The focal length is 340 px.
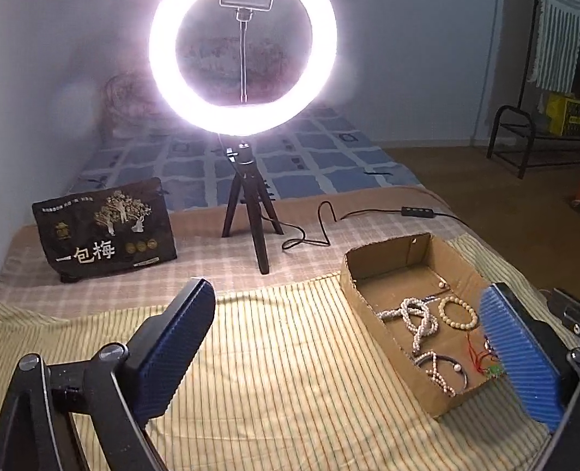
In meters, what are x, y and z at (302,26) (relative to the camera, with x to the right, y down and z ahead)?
(0.009, -0.280, 0.392)

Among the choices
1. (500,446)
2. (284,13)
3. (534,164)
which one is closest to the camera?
(500,446)

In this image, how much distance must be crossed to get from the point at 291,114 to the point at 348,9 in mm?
1411

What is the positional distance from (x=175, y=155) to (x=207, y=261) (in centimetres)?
55.7

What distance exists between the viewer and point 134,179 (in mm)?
856

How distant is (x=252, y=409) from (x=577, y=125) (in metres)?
2.474

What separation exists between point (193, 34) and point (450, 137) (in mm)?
2047

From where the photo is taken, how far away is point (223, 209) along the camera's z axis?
2.285ft

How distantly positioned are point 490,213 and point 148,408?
1548 millimetres

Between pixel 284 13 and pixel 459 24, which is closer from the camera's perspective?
pixel 284 13

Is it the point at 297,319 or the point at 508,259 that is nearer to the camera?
the point at 297,319

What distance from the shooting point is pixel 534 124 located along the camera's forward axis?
4.666 ft

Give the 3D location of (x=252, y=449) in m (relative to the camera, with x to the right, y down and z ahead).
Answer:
(-0.048, 0.226, 0.301)

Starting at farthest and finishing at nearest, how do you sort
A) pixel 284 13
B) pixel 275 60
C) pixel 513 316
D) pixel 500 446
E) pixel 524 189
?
pixel 524 189
pixel 275 60
pixel 284 13
pixel 500 446
pixel 513 316

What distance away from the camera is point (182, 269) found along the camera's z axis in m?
0.541

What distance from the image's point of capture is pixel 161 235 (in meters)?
0.530

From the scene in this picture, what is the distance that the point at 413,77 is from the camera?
67.35 inches

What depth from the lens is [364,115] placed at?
1.801 metres

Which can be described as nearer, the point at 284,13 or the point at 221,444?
the point at 221,444

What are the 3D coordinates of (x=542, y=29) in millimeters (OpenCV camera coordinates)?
(1383, -1128, 1211)

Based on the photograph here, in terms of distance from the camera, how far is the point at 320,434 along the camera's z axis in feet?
1.033

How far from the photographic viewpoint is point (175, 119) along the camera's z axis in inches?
44.49

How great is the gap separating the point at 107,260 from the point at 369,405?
446 mm
